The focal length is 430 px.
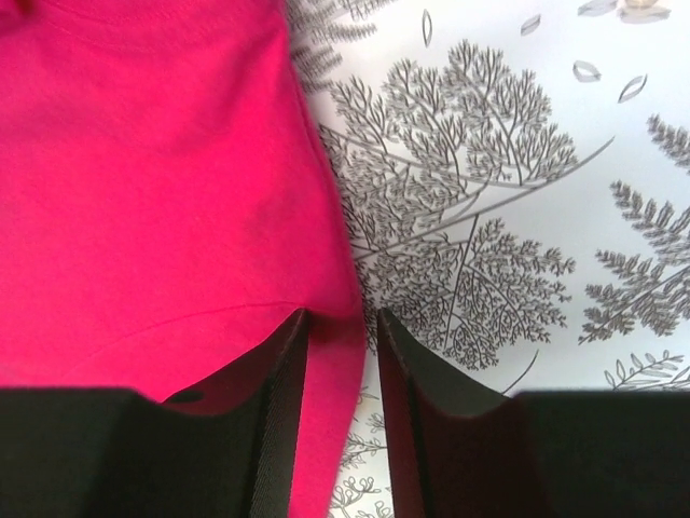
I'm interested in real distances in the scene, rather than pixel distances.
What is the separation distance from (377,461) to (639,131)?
160mm

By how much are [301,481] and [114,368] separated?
0.100 metres

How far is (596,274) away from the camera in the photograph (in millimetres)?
129

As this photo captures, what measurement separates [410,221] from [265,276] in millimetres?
55

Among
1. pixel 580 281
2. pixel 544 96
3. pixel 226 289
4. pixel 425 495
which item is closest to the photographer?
pixel 425 495

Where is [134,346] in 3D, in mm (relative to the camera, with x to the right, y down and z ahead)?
(-90, 35, 179)

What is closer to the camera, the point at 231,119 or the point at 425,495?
the point at 425,495

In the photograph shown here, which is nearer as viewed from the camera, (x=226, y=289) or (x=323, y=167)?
(x=323, y=167)

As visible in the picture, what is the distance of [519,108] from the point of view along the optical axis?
11.3 cm

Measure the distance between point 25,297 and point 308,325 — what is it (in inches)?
5.01

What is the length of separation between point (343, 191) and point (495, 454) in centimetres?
10.6

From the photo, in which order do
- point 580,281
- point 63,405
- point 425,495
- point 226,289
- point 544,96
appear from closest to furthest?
point 63,405 → point 425,495 → point 544,96 → point 580,281 → point 226,289

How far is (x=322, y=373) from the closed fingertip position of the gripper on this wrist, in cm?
3.1

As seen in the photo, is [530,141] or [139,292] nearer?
[530,141]

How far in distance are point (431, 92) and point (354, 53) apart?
24 mm

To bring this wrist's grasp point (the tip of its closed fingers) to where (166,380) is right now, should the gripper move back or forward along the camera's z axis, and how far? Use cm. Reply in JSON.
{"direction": "forward", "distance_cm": 3.6}

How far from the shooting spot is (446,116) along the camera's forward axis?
11.8cm

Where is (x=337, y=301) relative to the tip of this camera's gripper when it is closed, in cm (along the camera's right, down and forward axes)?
(-0.1, -0.6, 0.1)

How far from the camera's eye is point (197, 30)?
11.7 cm

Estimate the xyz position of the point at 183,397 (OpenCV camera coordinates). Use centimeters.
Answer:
(-2.8, 2.3, 7.4)

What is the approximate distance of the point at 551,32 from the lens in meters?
0.104

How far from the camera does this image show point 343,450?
7.51 inches

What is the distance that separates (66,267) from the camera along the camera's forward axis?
167 millimetres

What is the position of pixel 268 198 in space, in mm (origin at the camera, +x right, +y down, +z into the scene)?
(-25, -21, 137)

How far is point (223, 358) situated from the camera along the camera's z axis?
0.173 meters

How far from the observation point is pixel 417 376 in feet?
0.285

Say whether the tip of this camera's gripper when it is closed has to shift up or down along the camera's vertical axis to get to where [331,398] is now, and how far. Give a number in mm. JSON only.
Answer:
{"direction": "down", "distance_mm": 36}
